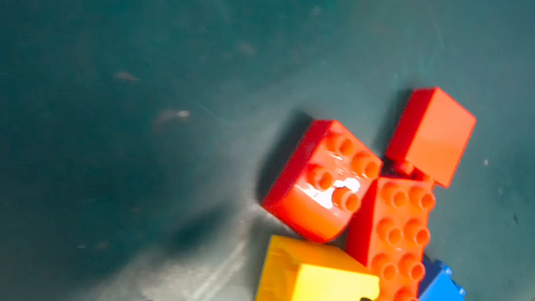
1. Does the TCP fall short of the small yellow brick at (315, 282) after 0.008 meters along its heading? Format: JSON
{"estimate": true}
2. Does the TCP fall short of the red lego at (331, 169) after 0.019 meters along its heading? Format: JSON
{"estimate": true}
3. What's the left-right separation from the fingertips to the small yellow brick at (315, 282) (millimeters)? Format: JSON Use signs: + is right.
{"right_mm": 22}
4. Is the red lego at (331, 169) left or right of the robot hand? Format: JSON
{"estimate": "right"}
